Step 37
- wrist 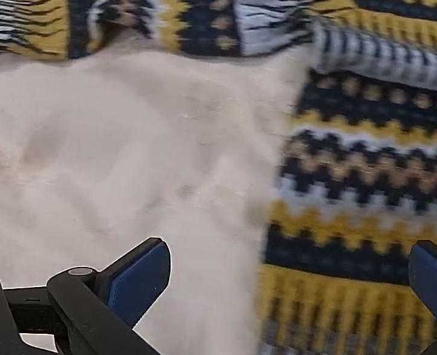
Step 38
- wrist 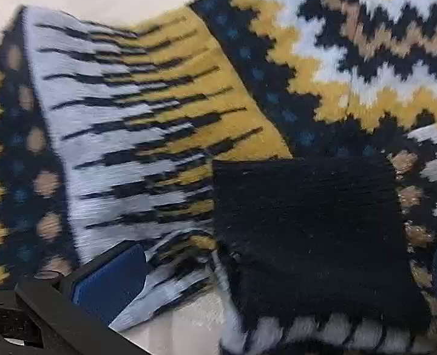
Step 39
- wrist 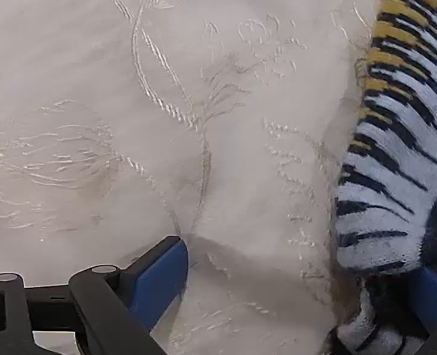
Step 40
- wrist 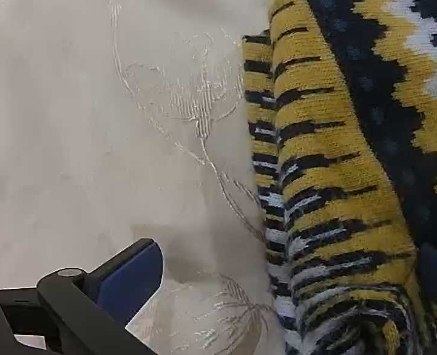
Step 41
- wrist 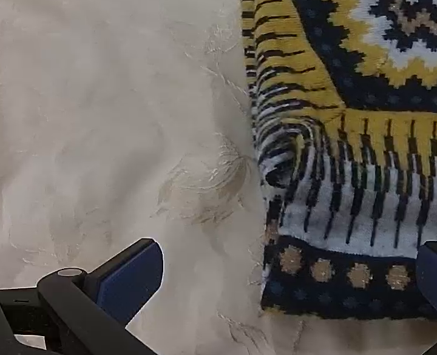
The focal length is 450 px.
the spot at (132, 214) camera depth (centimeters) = 26.4
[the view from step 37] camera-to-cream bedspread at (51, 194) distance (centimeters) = 25.2
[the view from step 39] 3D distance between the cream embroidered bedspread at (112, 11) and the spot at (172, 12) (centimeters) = 2.4
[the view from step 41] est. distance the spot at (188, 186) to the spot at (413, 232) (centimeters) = 13.0
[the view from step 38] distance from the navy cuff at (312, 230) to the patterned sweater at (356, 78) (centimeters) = 7.4
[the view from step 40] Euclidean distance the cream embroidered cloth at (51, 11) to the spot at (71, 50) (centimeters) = 2.9
